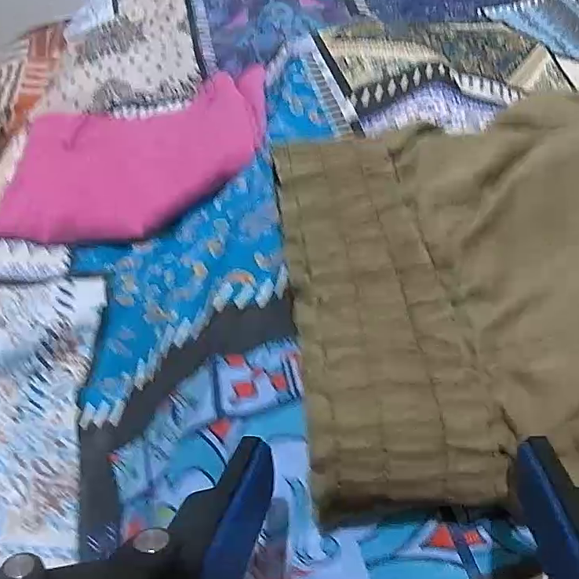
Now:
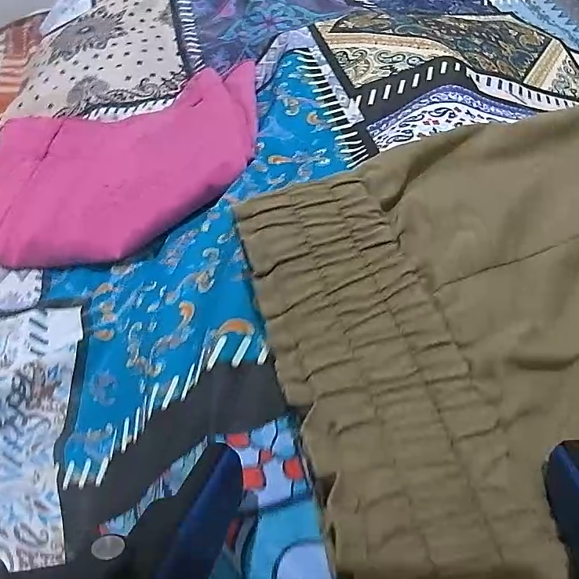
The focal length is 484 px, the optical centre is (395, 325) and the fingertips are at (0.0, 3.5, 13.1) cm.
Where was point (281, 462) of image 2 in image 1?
[270, 376]
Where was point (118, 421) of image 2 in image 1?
[133, 367]
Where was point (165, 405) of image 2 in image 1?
[179, 345]
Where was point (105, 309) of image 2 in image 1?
[126, 279]
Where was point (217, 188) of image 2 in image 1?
[228, 176]
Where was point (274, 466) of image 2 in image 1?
[263, 380]
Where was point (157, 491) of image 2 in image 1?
[165, 415]
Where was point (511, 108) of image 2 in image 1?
[490, 107]
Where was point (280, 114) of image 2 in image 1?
[285, 112]
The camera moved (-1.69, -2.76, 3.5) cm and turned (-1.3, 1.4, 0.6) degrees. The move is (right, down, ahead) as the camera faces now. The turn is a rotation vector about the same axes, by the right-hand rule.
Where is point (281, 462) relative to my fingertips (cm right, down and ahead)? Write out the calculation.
Same point in image 1: (270, 376)
Lens distortion: small
With the camera's turn undone = (270, 376) rotated by (1.3, -1.4, -0.6) degrees = (258, 367)
Disparity in y = 367 - 462 = -95 px
Pixels from centre = 367 - 325 = 42 px
Depth = (focal length * move down - pixels from centre * move ahead) / disparity = (484 * (-2.76) - 42 * 3.5) / (-95) = (-1335.84 - 147) / (-95) = -1482.84 / (-95) = 15.6 cm
Right of the camera ≈ -3.9 cm
Down from the camera ≈ 4.7 cm
From the fingertips = (right, down, depth) - fingertips = (-3.9, 4.7, 15.6) - (0.0, 3.5, 13.1) = (-3.9, 1.2, 2.5) cm
Is that point where the fingertips would close? no
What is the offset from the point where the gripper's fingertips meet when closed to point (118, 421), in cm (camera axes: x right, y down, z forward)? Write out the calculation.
Same point in image 1: (133, 367)
Lens distortion: too large to triangulate
Estimated depth ≈ 20.8 cm
Right of the camera ≈ -13.7 cm
Down from the camera ≈ 4.8 cm
From the fingertips = (right, down, depth) - fingertips = (-13.7, 4.8, 20.8) - (0.0, 3.5, 13.1) = (-13.7, 1.3, 7.7) cm
Is that point where the fingertips would close? no
